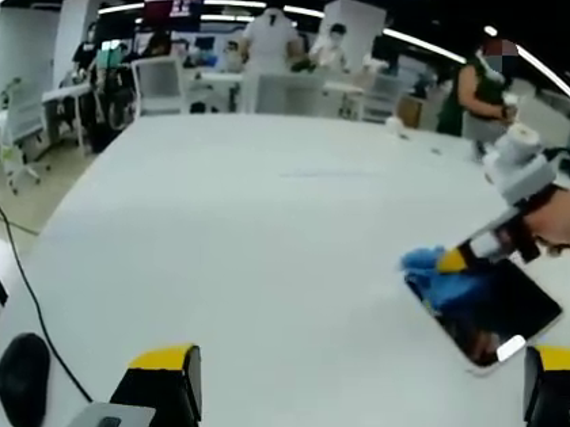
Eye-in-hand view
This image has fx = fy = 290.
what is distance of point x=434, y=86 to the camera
Around 4.085 metres
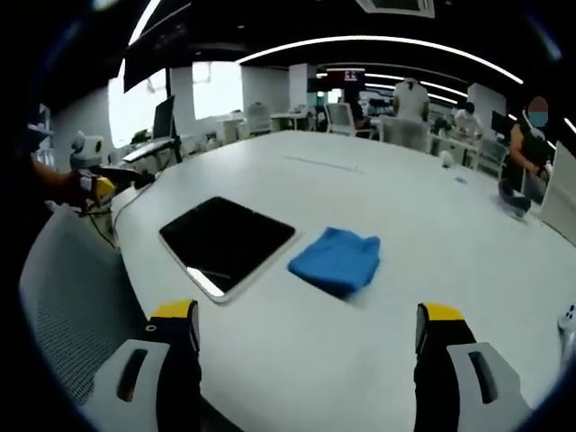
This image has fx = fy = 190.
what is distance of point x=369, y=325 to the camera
Around 0.164 metres
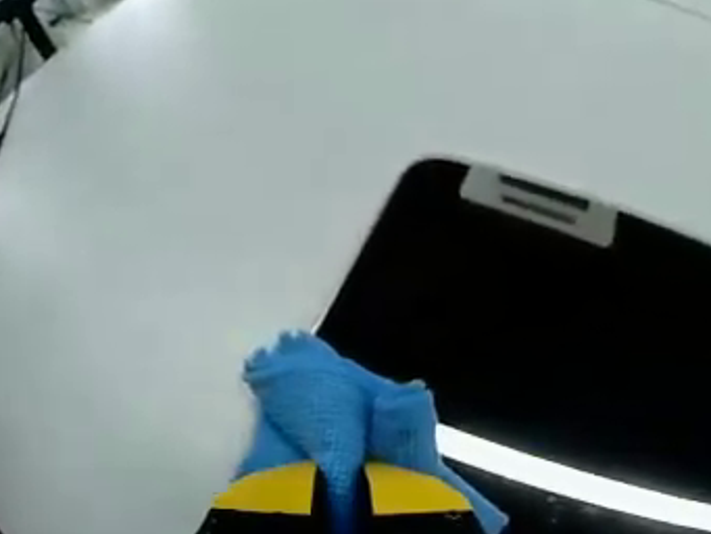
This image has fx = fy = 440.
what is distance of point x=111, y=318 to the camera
Around 0.183 metres
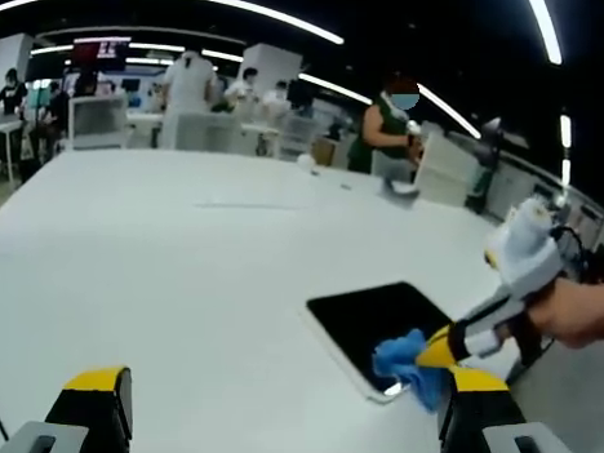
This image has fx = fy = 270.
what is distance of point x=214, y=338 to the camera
Around 0.247 metres
